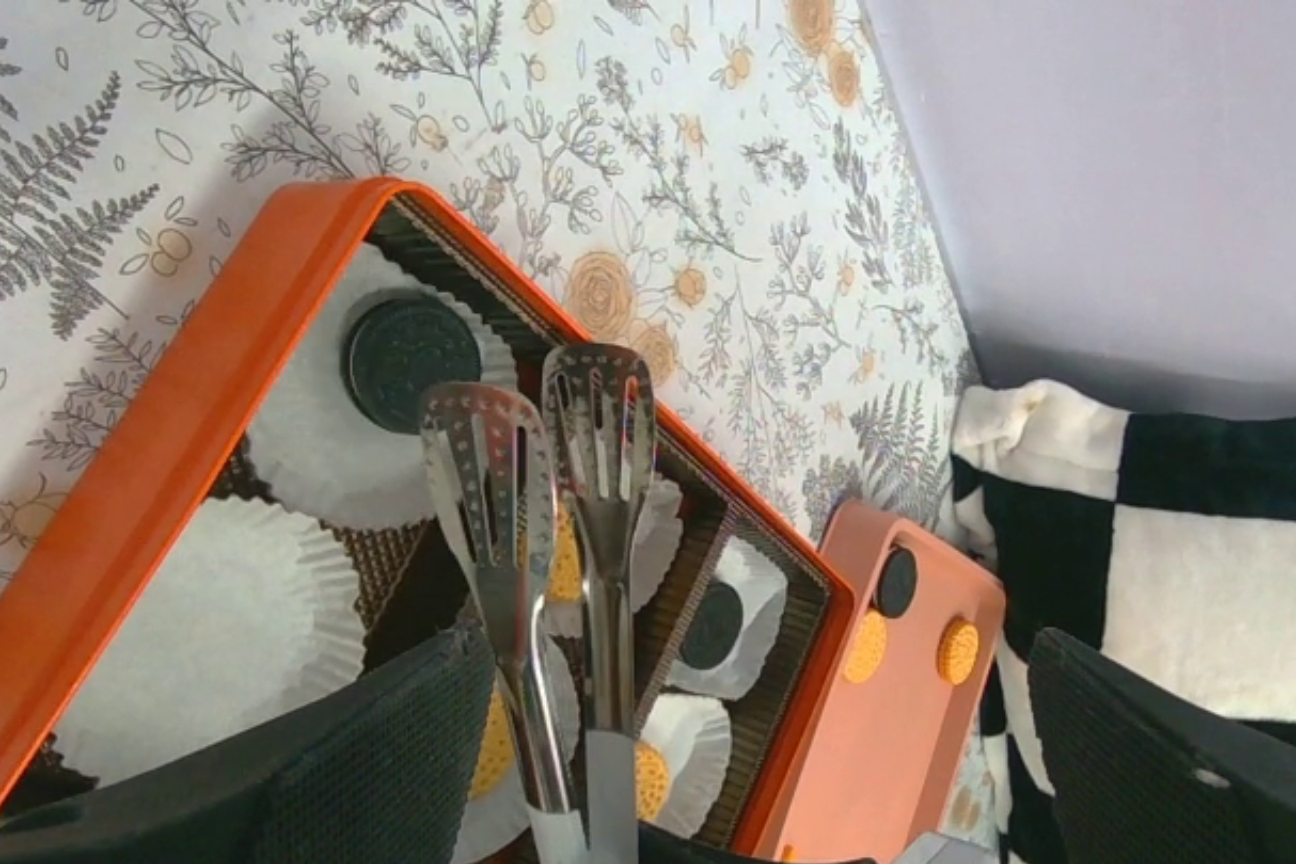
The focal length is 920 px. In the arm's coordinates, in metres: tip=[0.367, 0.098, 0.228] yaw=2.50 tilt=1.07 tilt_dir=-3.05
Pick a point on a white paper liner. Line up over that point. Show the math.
White paper liner: pixel (233, 649)
Spot straight below the gripper: (214, 487)
Error right in the image ~ 0.002 m
Error up in the image ~ -0.053 m
Image right, in the arm's axes = (cos(yaw), sin(yaw)) = (cos(2.50), sin(2.50)) = (-0.801, 0.598)
Image up, in the arm's axes = (-sin(yaw), cos(yaw)) = (-0.598, -0.801)
Move = error right * image right + error up * image up = 0.002 * (-0.801, 0.598) + (-0.053) * (-0.598, -0.801) = (0.030, 0.044) m
New position = tip + move = (0.367, 0.098) + (0.030, 0.044) = (0.397, 0.142) m
Length of the move = sqrt(0.030**2 + 0.044**2) = 0.053 m
Already lined up (within 0.02 m)? 0.053 >= 0.02, so no
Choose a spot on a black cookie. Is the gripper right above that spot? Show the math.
Black cookie: pixel (705, 656)
Spot straight below the gripper: (214, 487)
Error right in the image ~ 0.216 m
Error up in the image ~ -0.122 m
Image right, in the arm's axes = (cos(yaw), sin(yaw)) = (cos(2.50), sin(2.50)) = (-0.801, 0.598)
Image up, in the arm's axes = (-sin(yaw), cos(yaw)) = (-0.598, -0.801)
Move = error right * image right + error up * image up = 0.216 * (-0.801, 0.598) + (-0.122) * (-0.598, -0.801) = (-0.100, 0.227) m
New position = tip + move = (0.367, 0.098) + (-0.100, 0.227) = (0.267, 0.325) m
Length of the move = sqrt((-0.100)**2 + 0.227**2) = 0.248 m
Lined up (within 0.02 m)? 0.248 >= 0.02, so no
